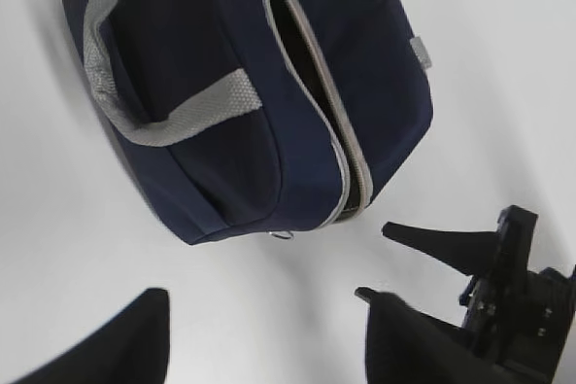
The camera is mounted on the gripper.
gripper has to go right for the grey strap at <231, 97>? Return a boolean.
False
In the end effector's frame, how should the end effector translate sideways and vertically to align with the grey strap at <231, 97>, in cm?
Left: 1.8 cm / up: 4.6 cm.
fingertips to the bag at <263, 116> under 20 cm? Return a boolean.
True
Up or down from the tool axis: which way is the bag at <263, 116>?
Up.
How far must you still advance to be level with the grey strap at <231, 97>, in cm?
11.4 cm.
